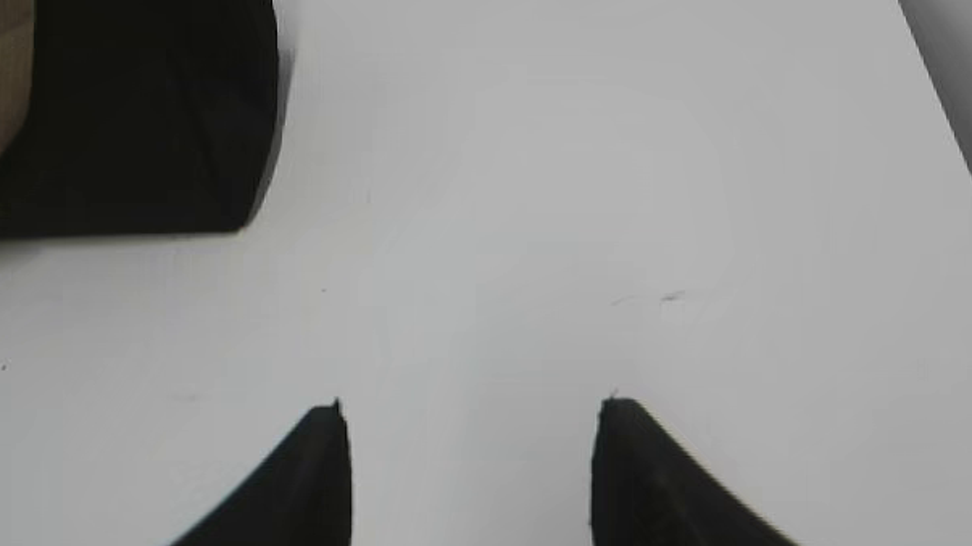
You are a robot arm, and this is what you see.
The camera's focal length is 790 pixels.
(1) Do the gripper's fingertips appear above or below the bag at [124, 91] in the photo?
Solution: below
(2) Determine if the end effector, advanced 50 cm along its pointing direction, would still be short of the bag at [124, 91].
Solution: no
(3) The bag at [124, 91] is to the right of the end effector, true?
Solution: no
